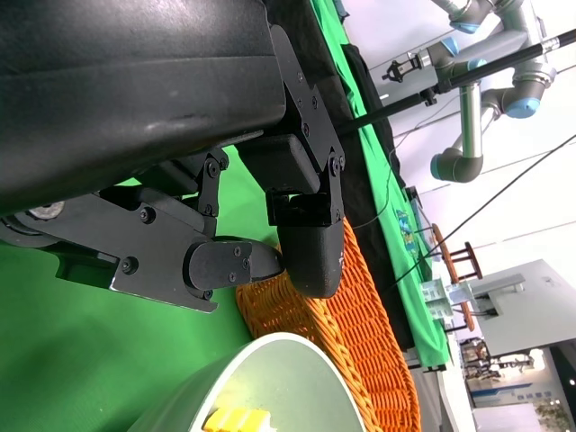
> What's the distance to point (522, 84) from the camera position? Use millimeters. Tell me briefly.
In this image, the depth of point (522, 84) is roughly 1388 millimeters.
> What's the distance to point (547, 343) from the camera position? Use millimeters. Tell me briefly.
In this image, the depth of point (547, 343) is roughly 1047 millimeters.
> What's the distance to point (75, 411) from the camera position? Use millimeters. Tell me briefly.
In this image, the depth of point (75, 411) is roughly 170 millimeters.
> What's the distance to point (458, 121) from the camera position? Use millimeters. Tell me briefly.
In this image, the depth of point (458, 121) is roughly 1657 millimeters.
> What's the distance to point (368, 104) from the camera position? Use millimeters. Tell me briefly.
In this image, the depth of point (368, 104) is roughly 1138 millimeters.
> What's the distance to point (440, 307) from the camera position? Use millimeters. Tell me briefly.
In this image, the depth of point (440, 307) is roughly 932 millimeters.
